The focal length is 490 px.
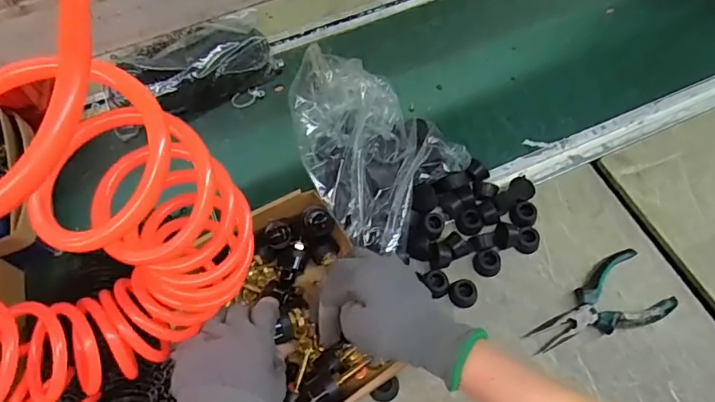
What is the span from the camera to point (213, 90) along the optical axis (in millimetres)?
658

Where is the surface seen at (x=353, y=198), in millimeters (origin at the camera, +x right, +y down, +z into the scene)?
(-5, -3, 536)

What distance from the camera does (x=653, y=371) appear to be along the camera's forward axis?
0.494 meters

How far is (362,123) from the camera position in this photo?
1.796 ft

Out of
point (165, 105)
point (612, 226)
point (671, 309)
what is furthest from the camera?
point (165, 105)

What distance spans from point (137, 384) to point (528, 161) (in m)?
0.502

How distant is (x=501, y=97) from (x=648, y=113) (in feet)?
0.628

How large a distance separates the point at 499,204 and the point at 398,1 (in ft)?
1.269

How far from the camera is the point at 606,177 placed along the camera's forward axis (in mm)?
603

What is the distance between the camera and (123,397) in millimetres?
467

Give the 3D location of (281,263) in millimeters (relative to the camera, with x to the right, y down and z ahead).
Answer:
(-84, 69, 536)

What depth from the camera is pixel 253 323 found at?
39.0cm

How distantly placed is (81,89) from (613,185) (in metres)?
0.605

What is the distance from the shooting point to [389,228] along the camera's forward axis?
1.717 feet

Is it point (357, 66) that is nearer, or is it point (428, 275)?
point (428, 275)

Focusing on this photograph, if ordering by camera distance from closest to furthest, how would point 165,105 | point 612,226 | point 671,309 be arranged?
point 671,309 < point 612,226 < point 165,105

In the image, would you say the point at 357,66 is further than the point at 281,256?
Yes

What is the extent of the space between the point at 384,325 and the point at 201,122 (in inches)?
15.89

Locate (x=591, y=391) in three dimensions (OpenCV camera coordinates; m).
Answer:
(0.235, 0.191, 0.492)

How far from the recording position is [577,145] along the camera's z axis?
62.1 cm

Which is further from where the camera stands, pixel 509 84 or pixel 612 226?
pixel 509 84

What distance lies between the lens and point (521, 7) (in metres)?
0.745

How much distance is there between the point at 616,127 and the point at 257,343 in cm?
52.7
